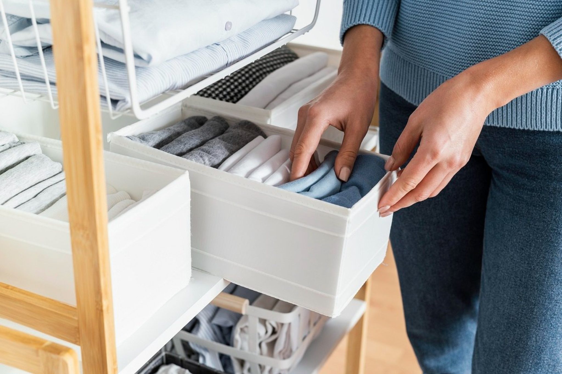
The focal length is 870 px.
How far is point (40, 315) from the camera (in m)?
0.822
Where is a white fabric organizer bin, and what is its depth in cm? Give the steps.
Pixel: (274, 228)
Endpoints: (108, 136), (368, 275)
Size in pixels = √((368 - 108)² + (275 - 136)²) = 295 px
True size ≈ 30.9 cm
Depth = focal length × true size / size in pixels = 870 × 30.9 / 295 = 91.1 cm
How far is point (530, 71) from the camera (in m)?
0.911
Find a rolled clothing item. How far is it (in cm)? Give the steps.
Pixel: (248, 76)
Endpoints: (204, 97), (293, 51)
Size in pixels = √((293 - 204)² + (97 - 51)²) = 100 px
True size ≈ 14.9 cm
Depth = focal length × true size / size in pixels = 870 × 14.9 / 100 = 129.6 cm
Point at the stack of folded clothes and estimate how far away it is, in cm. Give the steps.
Pixel: (262, 159)
Endpoints: (130, 136), (372, 185)
Size in pixels = √((372 - 130)² + (185 - 136)²) = 247 px
True size ≈ 27.9 cm
Depth = focal length × true size / size in pixels = 870 × 27.9 / 247 = 98.3 cm
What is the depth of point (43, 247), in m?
0.822
